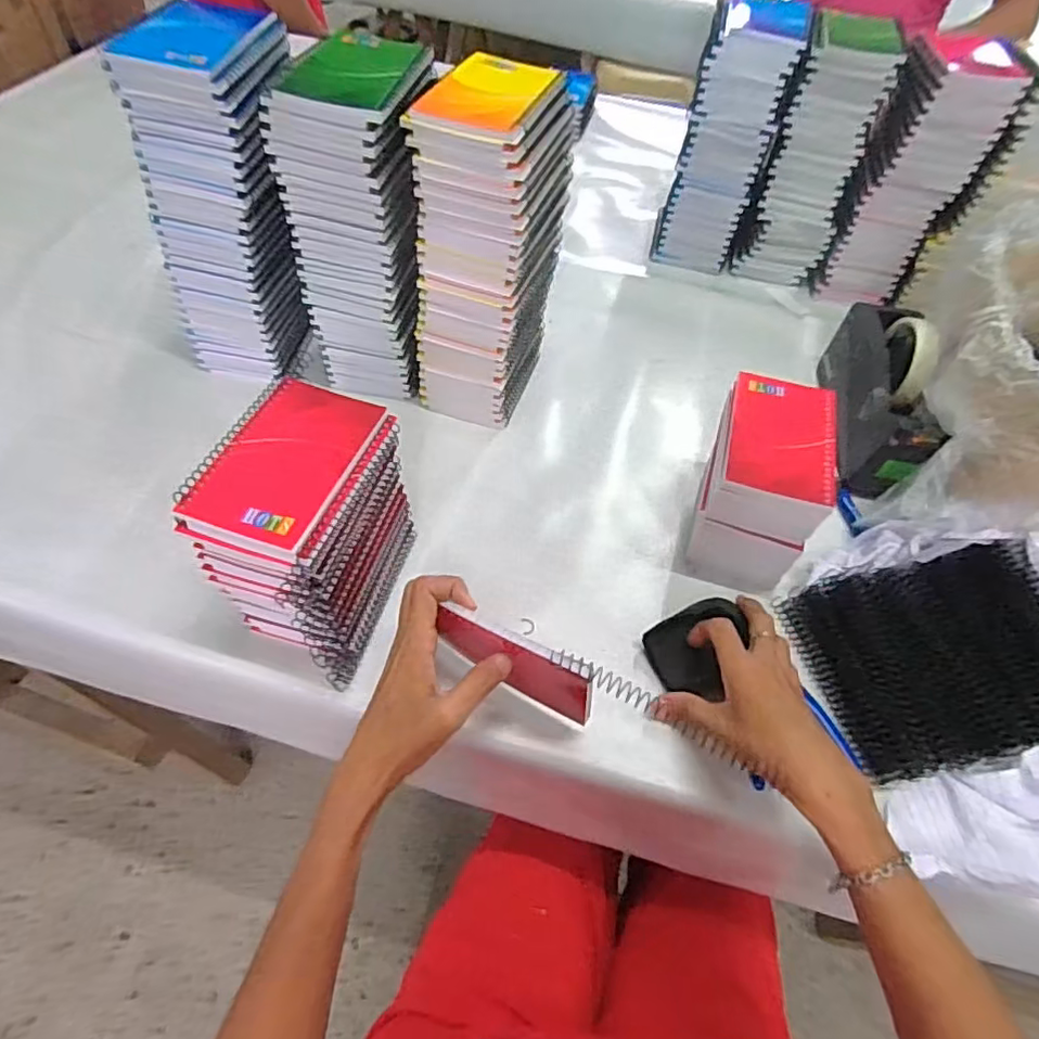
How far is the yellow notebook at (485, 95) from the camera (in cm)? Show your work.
Endpoints: (411, 127), (563, 75)
True span: about 12.1 cm
Span in the image = sqrt((563 - 411)^2 + (127 - 75)^2) = 161 px
Focal length: about 630 px
Depth = focal length * true span / span in the image = 630 * 12.1 / 161 = 47.3 cm
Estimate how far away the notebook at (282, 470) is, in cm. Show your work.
Endpoints: (331, 391), (226, 542)
True span: about 12.2 cm
Span in the image = sqrt((331 - 226)^2 + (542 - 391)^2) = 184 px
Depth = focal length * true span / span in the image = 630 * 12.2 / 184 = 41.8 cm
